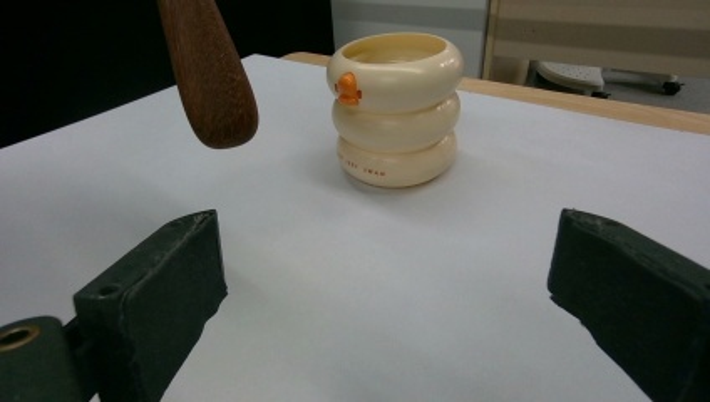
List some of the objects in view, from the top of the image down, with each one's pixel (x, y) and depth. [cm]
- office chair: [590, 81], 164.0 cm
- brown wooden handle: [215, 91], 15.3 cm
- cream ribbed cup: [396, 109], 25.2 cm

